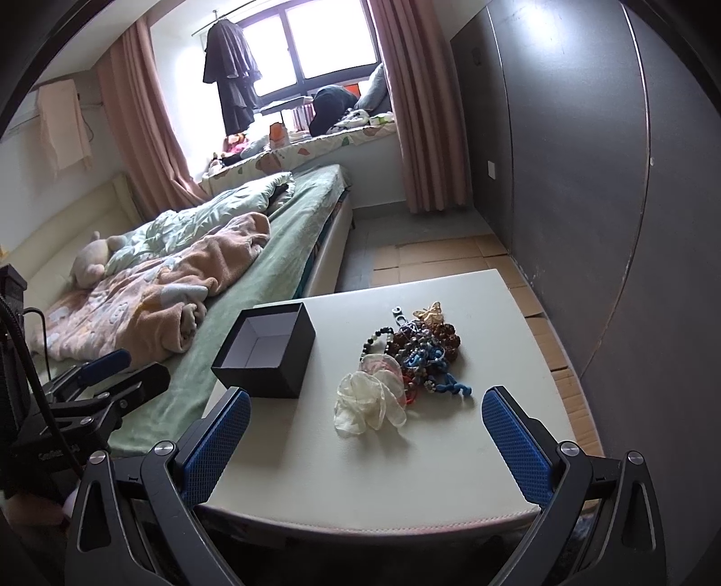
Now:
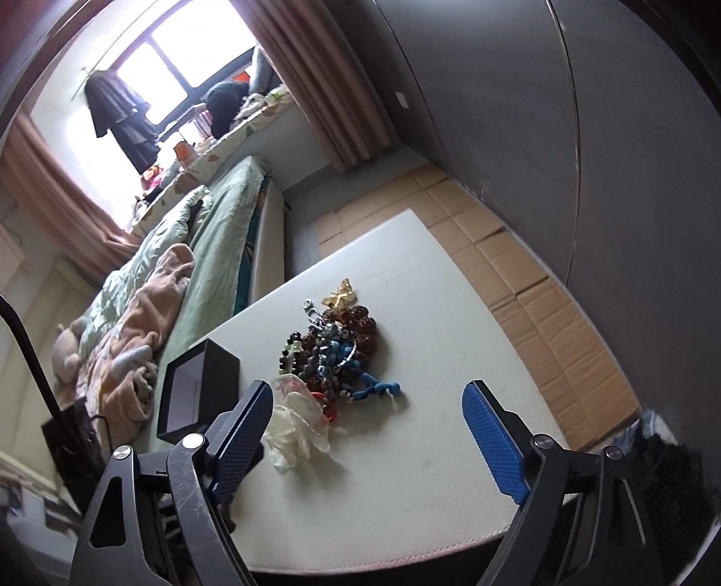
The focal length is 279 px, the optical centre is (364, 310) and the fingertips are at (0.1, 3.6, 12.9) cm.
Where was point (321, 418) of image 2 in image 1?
[402, 398]
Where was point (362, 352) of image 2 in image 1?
[447, 359]
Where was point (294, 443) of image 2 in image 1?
[367, 413]
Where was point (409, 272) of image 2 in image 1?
[489, 315]
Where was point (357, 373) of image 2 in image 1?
[442, 372]
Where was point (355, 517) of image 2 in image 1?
[410, 484]
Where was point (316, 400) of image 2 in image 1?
[403, 382]
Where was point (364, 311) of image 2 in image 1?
[452, 329]
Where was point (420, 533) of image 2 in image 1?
[465, 505]
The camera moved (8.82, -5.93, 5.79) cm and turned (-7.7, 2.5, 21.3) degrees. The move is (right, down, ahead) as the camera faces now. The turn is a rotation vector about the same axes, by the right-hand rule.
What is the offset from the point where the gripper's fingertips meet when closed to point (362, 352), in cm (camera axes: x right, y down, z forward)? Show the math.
Same point in image 1: (447, 359)
Lens distortion: small
Without the rotation = (447, 359) rotated by (7.7, -2.5, -21.3) degrees = (439, 291)
Shift in x = 439 − 362 = 77 px
Pixels from centre = 439 − 364 = 75 px
Depth = (focal length × move right − pixels from centre × move ahead) ÷ shift = (279 × 8.82 − 75 × 5.79) ÷ 77 = (2460.78 − 434.25) ÷ 77 = 2026.53 ÷ 77 = 26.3 cm
Right of the camera = (x − centre x) × depth ÷ focal length = (362 − 364) × 26.3 ÷ 279 = -0.2 cm
Down from the camera = (y − centre y) × depth ÷ focal length = (352 − 310) × 26.3 ÷ 279 = 4.0 cm
Offset = (right, down, depth) − fingertips = (-0.2, 4.0, 26.3) − (0.1, 3.6, 12.9) = (-0.3, 0.4, 13.4) cm
Would closing now pinch that exact spot? no
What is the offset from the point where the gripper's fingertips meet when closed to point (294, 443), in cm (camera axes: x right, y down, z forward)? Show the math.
Same point in image 1: (367, 413)
Lens distortion: too large to triangulate
Estimated depth ≈ 22.4 cm
Right of the camera ≈ -6.3 cm
Down from the camera ≈ 11.9 cm
Offset = (right, down, depth) − fingertips = (-6.3, 11.9, 22.4) − (0.1, 3.6, 12.9) = (-6.4, 8.3, 9.5) cm
Would closing now pinch that exact spot? no
